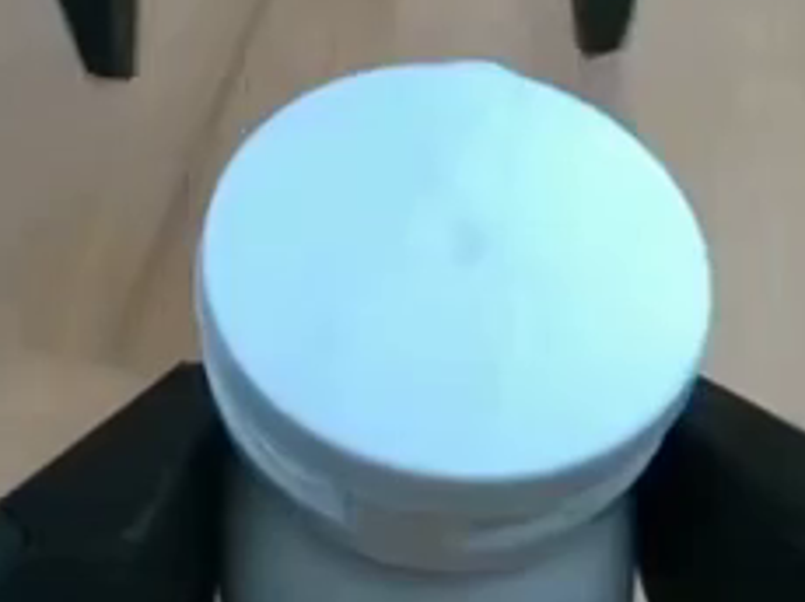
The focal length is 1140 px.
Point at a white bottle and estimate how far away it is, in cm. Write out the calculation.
Location: (453, 243)
Endpoints: (229, 430), (666, 430)
Span in the image = 666 - 229 = 437 px
Physical span ~ 3.1 cm
Depth = focal length * physical span / span in the image = 1140 * 3.1 / 437 = 8.1 cm
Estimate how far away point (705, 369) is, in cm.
17.9
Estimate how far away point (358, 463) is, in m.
0.076
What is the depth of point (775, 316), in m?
0.185
